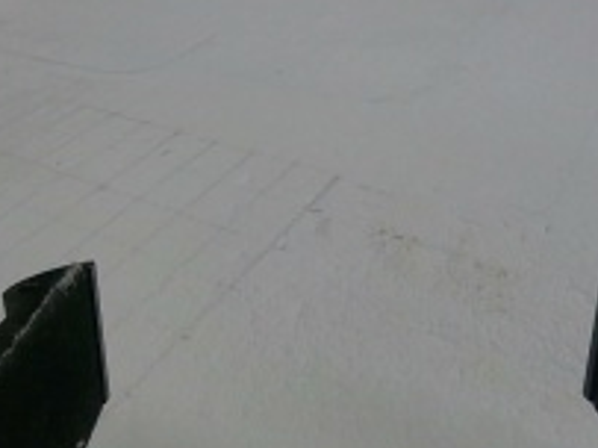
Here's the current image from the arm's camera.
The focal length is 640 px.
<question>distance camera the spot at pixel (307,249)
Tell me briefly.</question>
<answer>It's roughly 21.1 centimeters from the lens.</answer>
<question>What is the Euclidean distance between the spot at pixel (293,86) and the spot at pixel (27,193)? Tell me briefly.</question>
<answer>They're about 13.2 centimeters apart.</answer>
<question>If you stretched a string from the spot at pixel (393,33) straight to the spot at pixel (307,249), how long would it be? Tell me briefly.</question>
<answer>Best guess: 19.1 centimeters.</answer>
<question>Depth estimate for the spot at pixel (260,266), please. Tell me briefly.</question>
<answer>20.4 centimeters, roughly.</answer>
